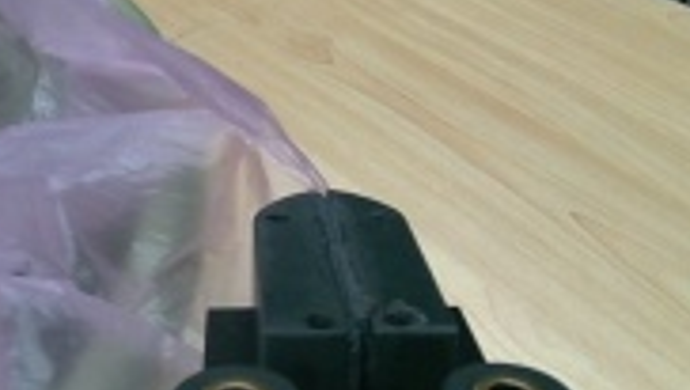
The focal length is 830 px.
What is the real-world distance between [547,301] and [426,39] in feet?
0.660

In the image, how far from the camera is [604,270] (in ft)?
1.209

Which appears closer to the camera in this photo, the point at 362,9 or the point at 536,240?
the point at 536,240

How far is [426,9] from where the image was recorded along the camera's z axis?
524mm

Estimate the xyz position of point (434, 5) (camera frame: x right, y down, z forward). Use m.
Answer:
(0.054, -0.119, 0.526)

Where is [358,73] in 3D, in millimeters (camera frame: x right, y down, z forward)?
(6, -70, 479)

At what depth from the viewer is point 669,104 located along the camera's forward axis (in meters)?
0.446

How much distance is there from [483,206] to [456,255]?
34mm

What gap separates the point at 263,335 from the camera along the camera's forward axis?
0.255ft

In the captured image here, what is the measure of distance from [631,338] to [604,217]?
2.64 inches

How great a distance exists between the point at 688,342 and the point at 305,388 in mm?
300

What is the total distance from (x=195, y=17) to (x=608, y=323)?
32.5cm

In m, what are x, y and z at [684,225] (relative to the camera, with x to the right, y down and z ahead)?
(0.150, 0.014, 0.386)

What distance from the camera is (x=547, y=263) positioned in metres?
0.373

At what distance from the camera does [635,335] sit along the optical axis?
1.131 ft

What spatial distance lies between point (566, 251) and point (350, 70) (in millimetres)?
173

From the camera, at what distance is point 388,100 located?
0.460 m

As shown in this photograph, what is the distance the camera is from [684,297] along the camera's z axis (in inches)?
14.06

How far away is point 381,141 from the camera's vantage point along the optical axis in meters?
0.437
